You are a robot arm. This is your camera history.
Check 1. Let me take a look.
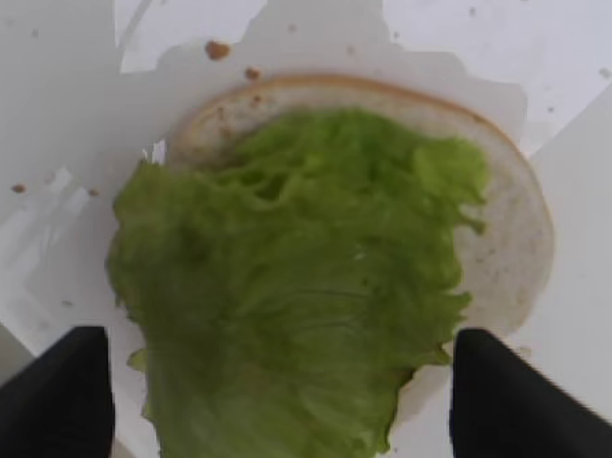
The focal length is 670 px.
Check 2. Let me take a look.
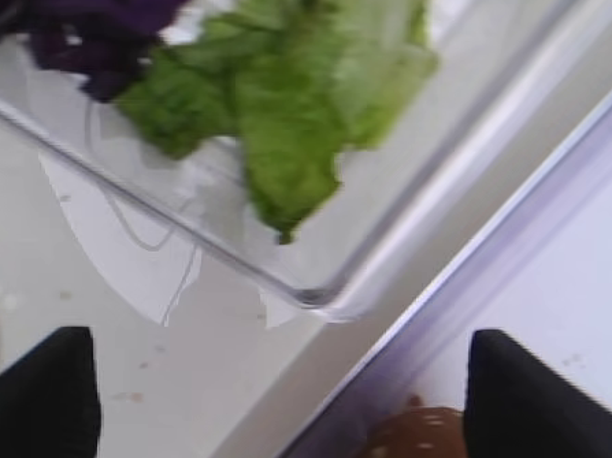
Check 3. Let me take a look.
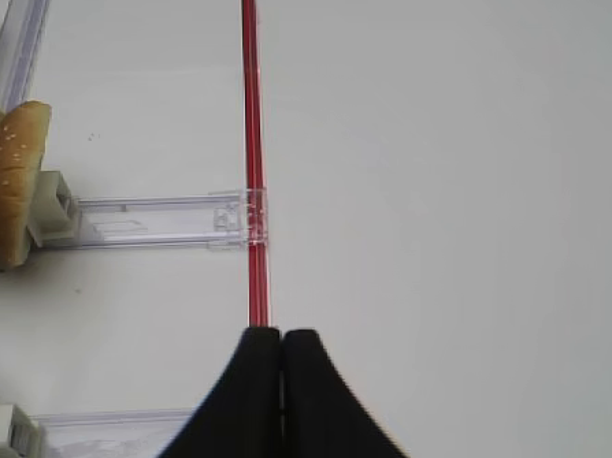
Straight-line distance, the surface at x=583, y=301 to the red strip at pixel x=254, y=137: 22.5 centimeters.
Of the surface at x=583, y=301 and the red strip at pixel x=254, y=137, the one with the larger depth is the red strip at pixel x=254, y=137.
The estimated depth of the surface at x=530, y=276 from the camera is 39.5 centimeters.
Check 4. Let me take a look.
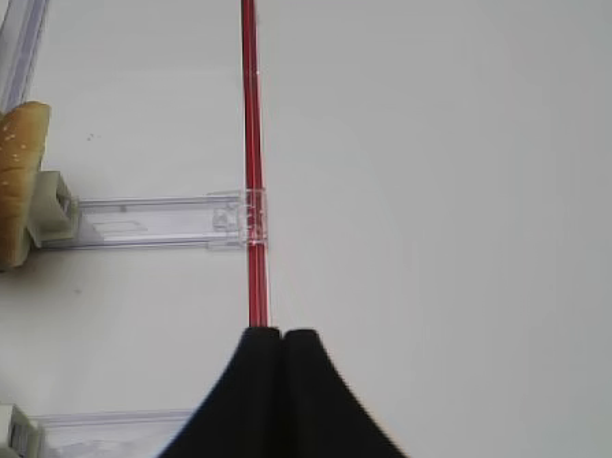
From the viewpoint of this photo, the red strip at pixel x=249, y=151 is 44.0 centimeters away.
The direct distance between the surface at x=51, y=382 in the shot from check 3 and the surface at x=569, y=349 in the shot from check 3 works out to 27.5 centimeters.
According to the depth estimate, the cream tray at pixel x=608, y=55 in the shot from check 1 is 13.7 centimeters from the camera.
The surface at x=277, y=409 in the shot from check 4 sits 10.0 centimeters from the camera.
